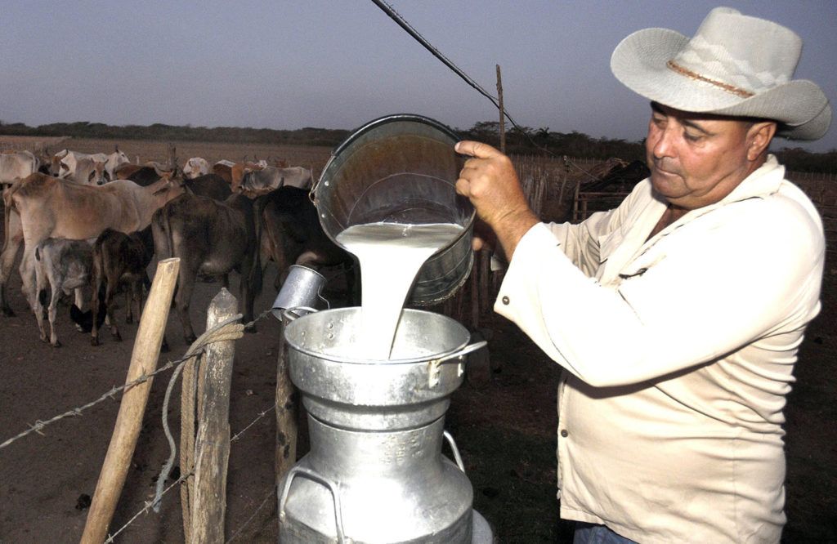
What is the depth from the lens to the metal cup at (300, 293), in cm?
256.2
